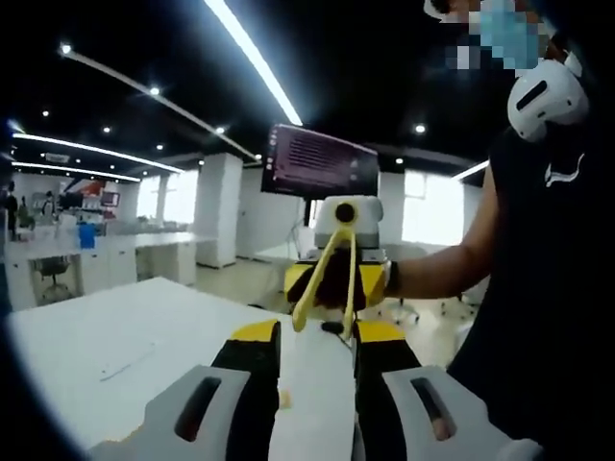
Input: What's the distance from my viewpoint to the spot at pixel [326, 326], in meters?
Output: 0.744
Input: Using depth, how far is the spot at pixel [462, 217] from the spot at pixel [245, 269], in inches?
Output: 213.1
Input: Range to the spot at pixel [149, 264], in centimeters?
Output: 230.2
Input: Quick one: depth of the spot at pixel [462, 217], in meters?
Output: 4.118
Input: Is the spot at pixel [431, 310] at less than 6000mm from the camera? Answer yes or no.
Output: Yes.
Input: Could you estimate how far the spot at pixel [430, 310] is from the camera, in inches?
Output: 105.1
